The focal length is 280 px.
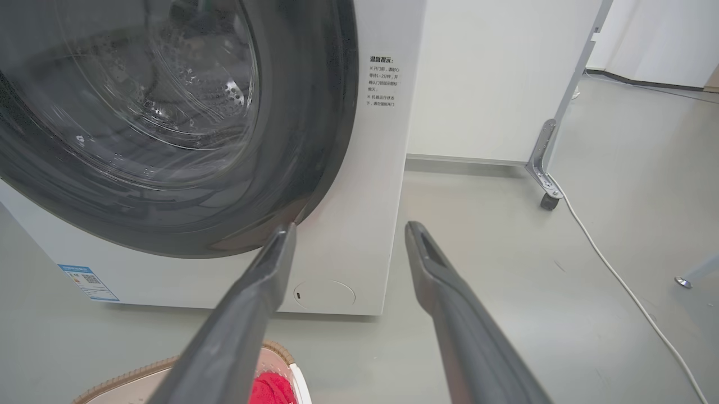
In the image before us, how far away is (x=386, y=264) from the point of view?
0.475 meters

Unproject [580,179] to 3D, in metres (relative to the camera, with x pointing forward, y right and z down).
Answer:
(1.064, 0.873, -0.172)

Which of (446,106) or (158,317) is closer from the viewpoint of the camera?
(158,317)

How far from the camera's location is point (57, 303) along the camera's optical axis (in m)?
0.601

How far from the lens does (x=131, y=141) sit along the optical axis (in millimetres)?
367

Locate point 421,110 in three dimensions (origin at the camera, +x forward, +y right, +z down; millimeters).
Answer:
(920, 206, -380)

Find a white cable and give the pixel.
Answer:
[617,275]

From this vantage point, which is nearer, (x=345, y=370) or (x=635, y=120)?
(x=345, y=370)

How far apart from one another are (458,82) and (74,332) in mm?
1171

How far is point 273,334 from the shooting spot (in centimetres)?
57.5

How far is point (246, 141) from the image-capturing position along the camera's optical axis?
0.334m

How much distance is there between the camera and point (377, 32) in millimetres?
266

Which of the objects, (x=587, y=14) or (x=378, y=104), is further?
(x=587, y=14)

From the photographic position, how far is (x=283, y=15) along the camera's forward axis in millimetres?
243

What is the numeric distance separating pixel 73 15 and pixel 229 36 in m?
0.176

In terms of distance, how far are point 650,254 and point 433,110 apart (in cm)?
75.5

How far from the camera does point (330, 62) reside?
25.7 centimetres

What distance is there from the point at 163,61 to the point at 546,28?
932 millimetres
